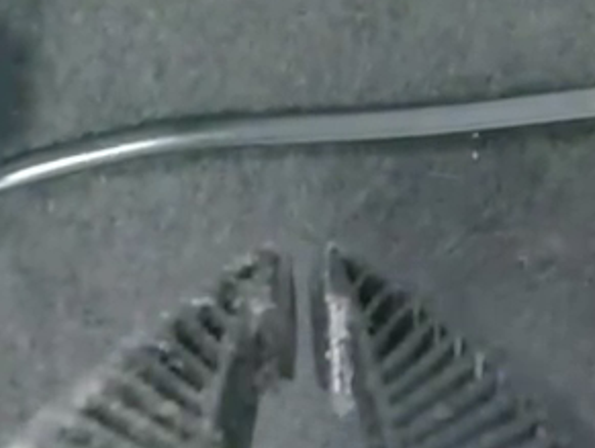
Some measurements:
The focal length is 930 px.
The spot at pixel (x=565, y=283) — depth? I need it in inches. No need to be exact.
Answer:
6 inches
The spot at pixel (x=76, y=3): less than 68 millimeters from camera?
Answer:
no
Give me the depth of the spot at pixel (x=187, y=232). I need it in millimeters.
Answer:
144 millimeters
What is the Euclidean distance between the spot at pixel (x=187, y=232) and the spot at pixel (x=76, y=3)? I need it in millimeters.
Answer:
37 millimeters
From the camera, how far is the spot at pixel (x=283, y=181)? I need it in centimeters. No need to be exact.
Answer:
14 centimeters
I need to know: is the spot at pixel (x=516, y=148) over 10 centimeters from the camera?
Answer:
yes
